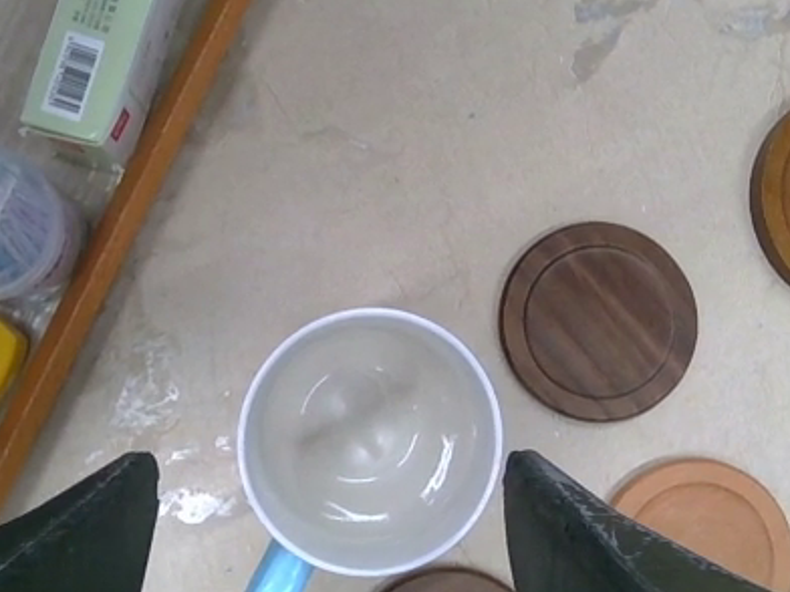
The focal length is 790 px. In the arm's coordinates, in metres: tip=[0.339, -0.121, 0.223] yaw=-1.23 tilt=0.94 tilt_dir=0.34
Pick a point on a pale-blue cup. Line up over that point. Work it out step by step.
Pale-blue cup: at (367, 439)
Spot straight below the gripper: (343, 444)
Gap right in the picture ~ 0.010 m
Gap up in the picture ~ 0.002 m
Picture right, in the arm's axes = (cos(yaw), sin(yaw)) = (cos(-1.23), sin(-1.23)) = (0.334, -0.942)
Picture up, in the arm's axes = (-sin(yaw), cos(yaw)) = (0.942, 0.334)
Move = gap right * picture right + gap up * picture up = 0.010 * (0.334, -0.942) + 0.002 * (0.942, 0.334) = (0.005, -0.009) m
Target = tip + move = (0.339, -0.121) + (0.005, -0.009) = (0.344, -0.130) m
Distance to move = sqrt(0.005**2 + (-0.009)**2) = 0.010 m
Lined up already (within 0.02 m)? 0.010 < 0.02, so yes
